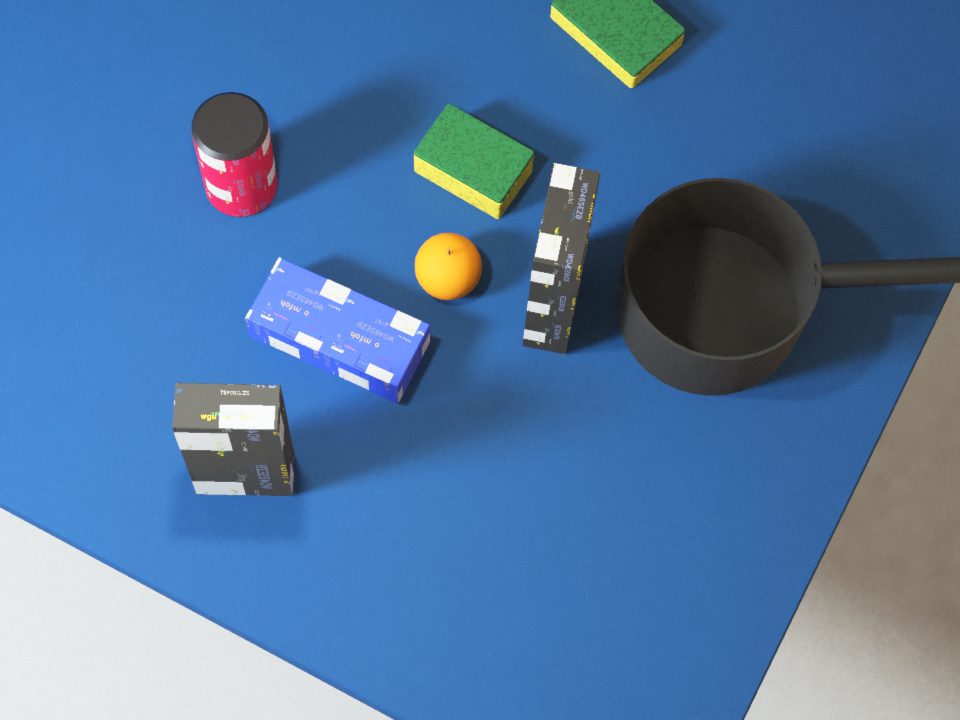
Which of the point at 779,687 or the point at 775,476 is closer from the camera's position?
the point at 775,476

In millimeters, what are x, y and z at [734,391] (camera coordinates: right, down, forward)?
(225, 28, 1744)

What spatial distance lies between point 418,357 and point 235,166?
0.753ft

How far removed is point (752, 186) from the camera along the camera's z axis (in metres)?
1.715

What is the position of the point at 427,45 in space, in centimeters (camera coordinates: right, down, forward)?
(-5.0, -29.7, 186.5)

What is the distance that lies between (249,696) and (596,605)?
743 mm

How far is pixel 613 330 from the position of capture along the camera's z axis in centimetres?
176.7

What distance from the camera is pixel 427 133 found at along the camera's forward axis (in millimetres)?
1788

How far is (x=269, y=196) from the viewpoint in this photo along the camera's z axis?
178.6 cm

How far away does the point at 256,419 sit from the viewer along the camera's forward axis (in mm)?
1541

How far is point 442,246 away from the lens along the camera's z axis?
1.732 meters

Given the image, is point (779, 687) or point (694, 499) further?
point (779, 687)

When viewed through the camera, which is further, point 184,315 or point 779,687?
point 779,687

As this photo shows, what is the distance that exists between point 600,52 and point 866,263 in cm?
34.0

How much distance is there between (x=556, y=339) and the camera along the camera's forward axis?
1728mm

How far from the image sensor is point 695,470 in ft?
5.648

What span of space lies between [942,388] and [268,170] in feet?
3.481
